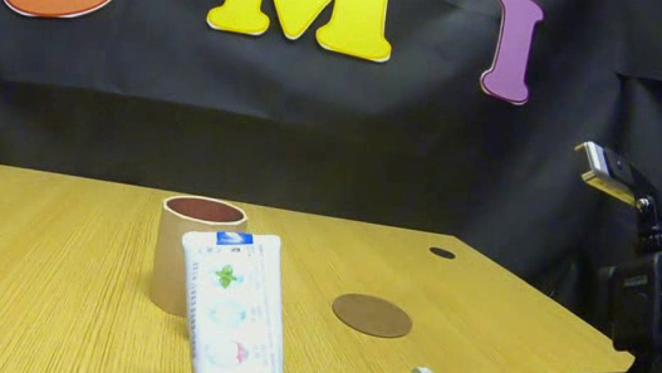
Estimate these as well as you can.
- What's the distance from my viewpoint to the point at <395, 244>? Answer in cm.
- Around 77.2 cm.
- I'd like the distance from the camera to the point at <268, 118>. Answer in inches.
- It's roughly 29.3 in from the lens.
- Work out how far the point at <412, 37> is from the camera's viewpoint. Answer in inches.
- Its depth is about 30.9 in.
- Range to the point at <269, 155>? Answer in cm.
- 76.9 cm or so.
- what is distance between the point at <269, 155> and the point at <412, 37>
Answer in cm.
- Looks like 41.6 cm.
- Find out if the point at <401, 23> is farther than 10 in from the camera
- yes
